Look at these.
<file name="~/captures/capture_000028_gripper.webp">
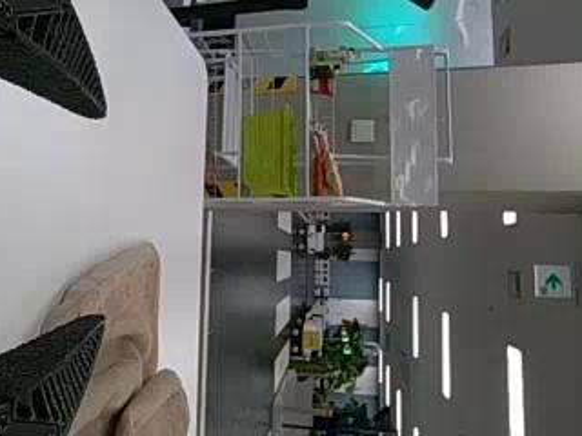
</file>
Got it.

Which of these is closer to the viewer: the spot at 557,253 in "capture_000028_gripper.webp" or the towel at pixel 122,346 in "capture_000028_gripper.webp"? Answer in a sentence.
The nearer to the camera, of the spot at 557,253 in "capture_000028_gripper.webp" and the towel at pixel 122,346 in "capture_000028_gripper.webp", is the towel at pixel 122,346 in "capture_000028_gripper.webp".
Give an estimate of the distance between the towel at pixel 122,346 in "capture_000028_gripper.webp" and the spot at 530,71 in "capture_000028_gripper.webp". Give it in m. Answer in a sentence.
Measured point to point, the towel at pixel 122,346 in "capture_000028_gripper.webp" and the spot at 530,71 in "capture_000028_gripper.webp" are 2.43 m apart.
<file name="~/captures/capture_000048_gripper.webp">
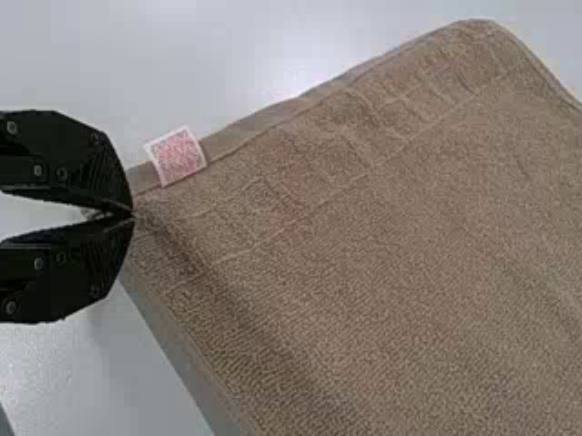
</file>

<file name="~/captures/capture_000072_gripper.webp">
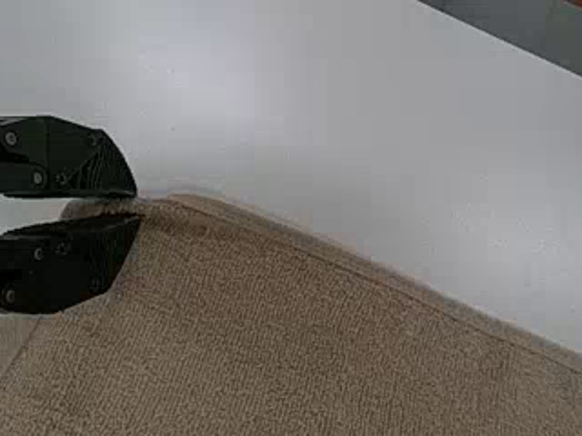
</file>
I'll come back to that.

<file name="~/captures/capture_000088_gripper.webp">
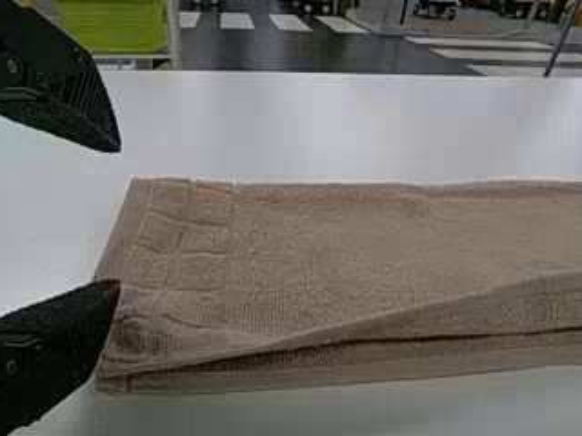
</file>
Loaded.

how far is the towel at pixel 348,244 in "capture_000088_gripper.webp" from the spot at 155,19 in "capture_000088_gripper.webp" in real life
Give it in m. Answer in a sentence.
A string stretched from the spot at 155,19 in "capture_000088_gripper.webp" to the towel at pixel 348,244 in "capture_000088_gripper.webp" would measure 1.35 m.
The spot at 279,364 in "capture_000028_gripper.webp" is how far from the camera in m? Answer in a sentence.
Seen from the camera, the spot at 279,364 in "capture_000028_gripper.webp" lies at a depth of 6.89 m.
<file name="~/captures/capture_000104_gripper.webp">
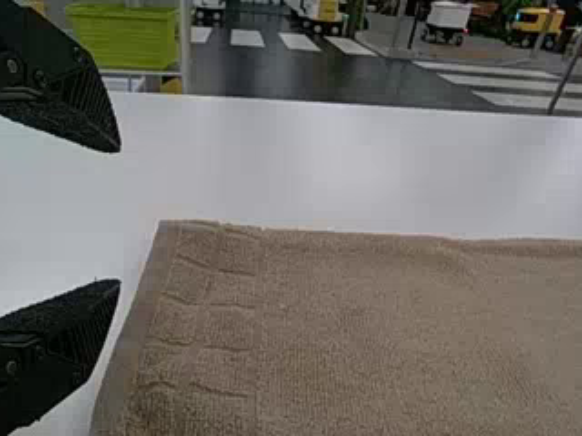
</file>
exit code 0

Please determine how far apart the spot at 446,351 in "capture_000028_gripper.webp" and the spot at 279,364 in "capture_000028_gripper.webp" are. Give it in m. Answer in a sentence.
The distance from the spot at 446,351 in "capture_000028_gripper.webp" to the spot at 279,364 in "capture_000028_gripper.webp" is 2.72 m.
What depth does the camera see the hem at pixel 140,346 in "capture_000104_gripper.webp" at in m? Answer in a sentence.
The range from the camera to the hem at pixel 140,346 in "capture_000104_gripper.webp" is 0.20 m.
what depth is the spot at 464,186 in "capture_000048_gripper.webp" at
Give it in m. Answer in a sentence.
The spot at 464,186 in "capture_000048_gripper.webp" has a depth from the camera of 0.26 m.
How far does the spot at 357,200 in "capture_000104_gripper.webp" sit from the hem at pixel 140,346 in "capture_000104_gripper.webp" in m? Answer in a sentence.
In the real scene, the hem at pixel 140,346 in "capture_000104_gripper.webp" and the spot at 357,200 in "capture_000104_gripper.webp" are separated by 0.24 m, point to point.
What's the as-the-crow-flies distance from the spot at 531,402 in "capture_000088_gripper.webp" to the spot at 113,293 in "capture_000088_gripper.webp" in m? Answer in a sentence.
The spot at 531,402 in "capture_000088_gripper.webp" and the spot at 113,293 in "capture_000088_gripper.webp" sit about 0.19 m from each other.
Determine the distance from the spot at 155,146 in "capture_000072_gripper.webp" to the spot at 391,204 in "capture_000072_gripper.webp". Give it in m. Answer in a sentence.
As the crow flies, the spot at 155,146 in "capture_000072_gripper.webp" to the spot at 391,204 in "capture_000072_gripper.webp" is 0.15 m.
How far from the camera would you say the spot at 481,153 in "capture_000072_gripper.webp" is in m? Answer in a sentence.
Seen from the camera, the spot at 481,153 in "capture_000072_gripper.webp" lies at a depth of 0.27 m.
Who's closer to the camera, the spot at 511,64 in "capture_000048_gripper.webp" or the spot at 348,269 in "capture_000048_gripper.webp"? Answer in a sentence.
Looking at the spot at 511,64 in "capture_000048_gripper.webp" and the spot at 348,269 in "capture_000048_gripper.webp", what sits nearer the lens is the spot at 348,269 in "capture_000048_gripper.webp".
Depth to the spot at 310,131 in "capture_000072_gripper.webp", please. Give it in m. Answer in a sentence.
Seen from the camera, the spot at 310,131 in "capture_000072_gripper.webp" lies at a depth of 0.25 m.
